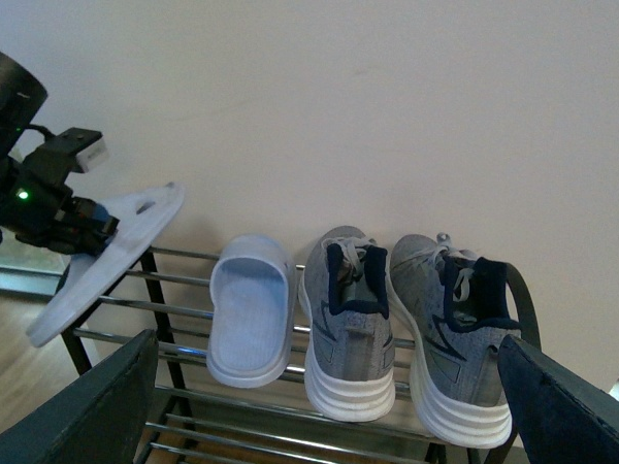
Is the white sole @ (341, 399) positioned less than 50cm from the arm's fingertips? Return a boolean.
true
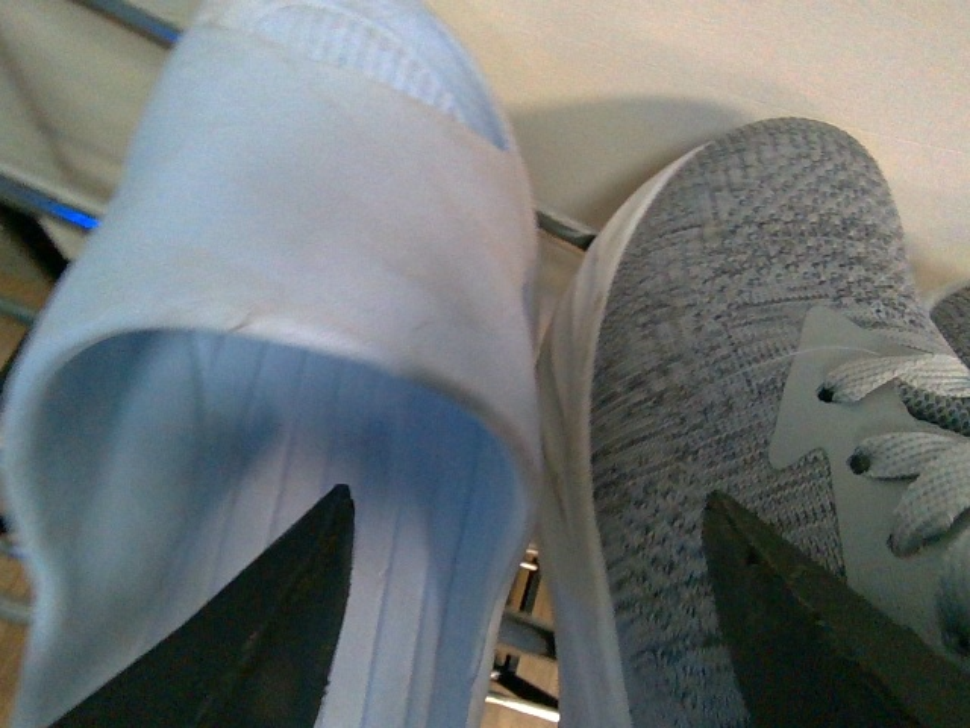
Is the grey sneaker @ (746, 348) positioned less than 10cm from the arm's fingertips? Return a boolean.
true
